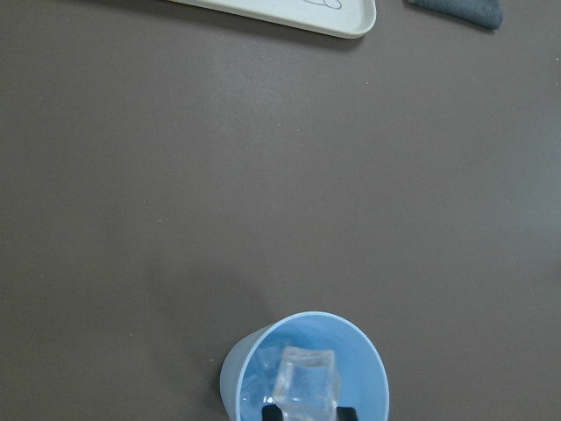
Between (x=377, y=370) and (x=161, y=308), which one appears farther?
(x=161, y=308)

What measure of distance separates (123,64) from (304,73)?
142 millimetres

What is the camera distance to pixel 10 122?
0.250 m

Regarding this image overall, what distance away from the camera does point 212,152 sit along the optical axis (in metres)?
0.292

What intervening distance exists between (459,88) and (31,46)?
1.210ft

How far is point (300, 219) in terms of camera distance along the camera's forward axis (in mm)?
303

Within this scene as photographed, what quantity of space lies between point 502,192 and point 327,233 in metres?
0.196

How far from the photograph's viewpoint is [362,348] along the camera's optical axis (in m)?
0.216

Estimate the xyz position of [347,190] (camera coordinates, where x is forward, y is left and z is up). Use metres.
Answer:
(0.325, -0.053, 0.018)

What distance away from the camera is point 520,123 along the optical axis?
42.4 centimetres

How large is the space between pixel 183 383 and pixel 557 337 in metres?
0.328

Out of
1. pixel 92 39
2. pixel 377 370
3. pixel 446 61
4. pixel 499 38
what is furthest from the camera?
pixel 499 38

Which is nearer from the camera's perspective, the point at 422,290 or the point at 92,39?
the point at 92,39

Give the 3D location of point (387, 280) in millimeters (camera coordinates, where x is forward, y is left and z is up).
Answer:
(316, -82, -52)

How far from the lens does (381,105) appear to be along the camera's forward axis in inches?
14.25

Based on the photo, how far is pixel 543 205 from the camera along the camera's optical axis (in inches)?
15.85

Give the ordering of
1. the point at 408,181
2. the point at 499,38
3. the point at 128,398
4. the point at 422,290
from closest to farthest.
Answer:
the point at 128,398 < the point at 422,290 < the point at 408,181 < the point at 499,38

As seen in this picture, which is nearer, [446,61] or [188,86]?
[188,86]

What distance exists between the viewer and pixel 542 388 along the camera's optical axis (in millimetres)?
341

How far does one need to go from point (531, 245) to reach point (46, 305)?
15.70 inches

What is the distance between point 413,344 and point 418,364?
0.015 meters

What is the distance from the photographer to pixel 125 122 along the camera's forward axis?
27.6 cm

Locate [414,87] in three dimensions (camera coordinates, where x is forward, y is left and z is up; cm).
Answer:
(38.2, -12.5, 11.8)
